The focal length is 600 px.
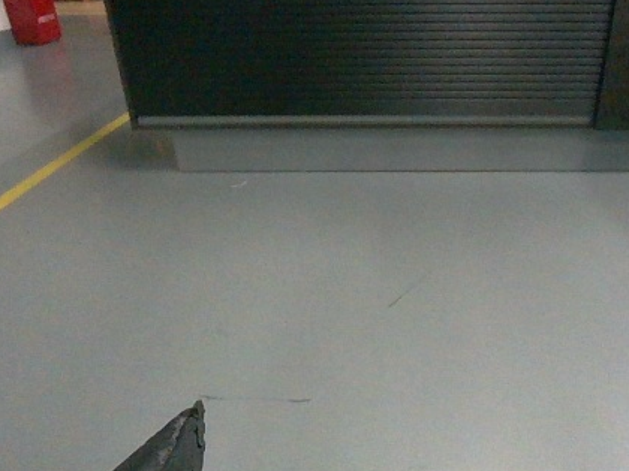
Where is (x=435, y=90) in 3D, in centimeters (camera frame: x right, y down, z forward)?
(32.8, -39.2, 163.5)

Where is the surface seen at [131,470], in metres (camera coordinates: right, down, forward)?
(-0.025, 0.032, 0.083)

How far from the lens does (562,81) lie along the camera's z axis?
157.3cm

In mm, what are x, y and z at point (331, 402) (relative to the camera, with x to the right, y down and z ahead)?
(27, 264, 930)

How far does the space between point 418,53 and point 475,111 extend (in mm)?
220

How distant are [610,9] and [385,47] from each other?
22.63 inches

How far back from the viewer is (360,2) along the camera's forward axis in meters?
1.574

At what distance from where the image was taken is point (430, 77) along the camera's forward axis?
1622 mm

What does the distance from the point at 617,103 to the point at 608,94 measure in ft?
0.122

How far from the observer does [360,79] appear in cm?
165.5

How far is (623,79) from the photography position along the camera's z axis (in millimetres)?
1532

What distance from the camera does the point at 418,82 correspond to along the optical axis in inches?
64.36

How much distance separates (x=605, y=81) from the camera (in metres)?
1.542

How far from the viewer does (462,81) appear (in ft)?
5.298

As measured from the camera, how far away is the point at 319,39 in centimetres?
162.9
